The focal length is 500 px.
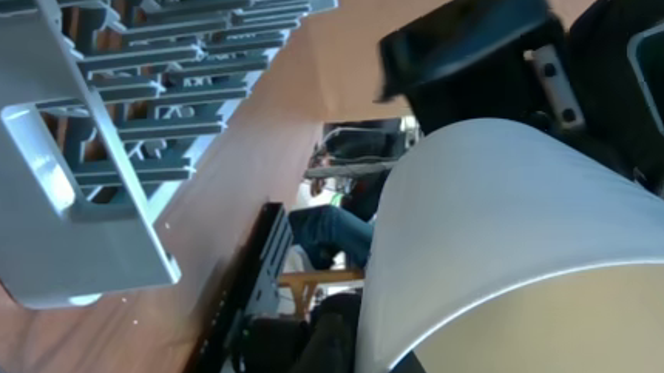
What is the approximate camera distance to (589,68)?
0.191 m

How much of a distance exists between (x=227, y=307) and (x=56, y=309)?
0.722 ft

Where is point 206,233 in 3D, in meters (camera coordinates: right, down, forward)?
(-0.123, 0.046, 0.501)

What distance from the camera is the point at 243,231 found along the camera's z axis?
1.922 ft

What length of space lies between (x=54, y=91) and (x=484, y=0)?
0.555 ft

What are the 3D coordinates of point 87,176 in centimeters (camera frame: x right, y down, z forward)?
(-11.7, -0.5, 24.4)

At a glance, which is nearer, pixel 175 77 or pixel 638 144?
pixel 638 144

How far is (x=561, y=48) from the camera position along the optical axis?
187 millimetres

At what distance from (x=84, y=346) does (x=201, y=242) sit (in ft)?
0.549

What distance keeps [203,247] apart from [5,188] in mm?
267

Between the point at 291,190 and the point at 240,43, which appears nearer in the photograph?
the point at 240,43

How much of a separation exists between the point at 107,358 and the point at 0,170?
181 mm

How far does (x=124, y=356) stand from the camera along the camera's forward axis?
37.8 centimetres

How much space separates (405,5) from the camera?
821mm

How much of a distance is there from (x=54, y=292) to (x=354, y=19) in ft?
2.292

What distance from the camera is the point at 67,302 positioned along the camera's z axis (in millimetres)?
289

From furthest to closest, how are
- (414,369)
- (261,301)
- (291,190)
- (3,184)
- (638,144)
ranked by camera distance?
(291,190), (261,301), (3,184), (638,144), (414,369)

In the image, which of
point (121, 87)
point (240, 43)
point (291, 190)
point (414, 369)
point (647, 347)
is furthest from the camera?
point (291, 190)

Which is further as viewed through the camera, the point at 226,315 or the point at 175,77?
the point at 226,315

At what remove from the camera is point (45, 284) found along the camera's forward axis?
0.902 feet

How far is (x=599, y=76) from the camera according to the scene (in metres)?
0.188

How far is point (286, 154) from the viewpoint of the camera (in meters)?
0.741

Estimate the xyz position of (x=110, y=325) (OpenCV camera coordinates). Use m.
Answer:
(-0.156, 0.098, 0.364)
